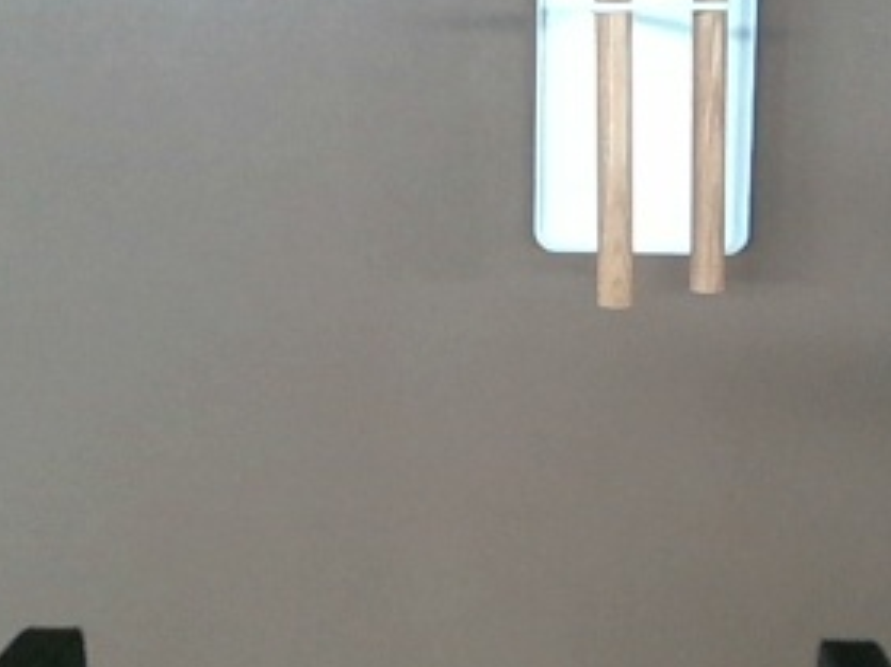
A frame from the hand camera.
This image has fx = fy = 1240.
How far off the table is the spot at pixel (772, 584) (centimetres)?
0.0
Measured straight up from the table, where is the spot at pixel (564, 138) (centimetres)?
2.1
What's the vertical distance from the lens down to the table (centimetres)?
61.6
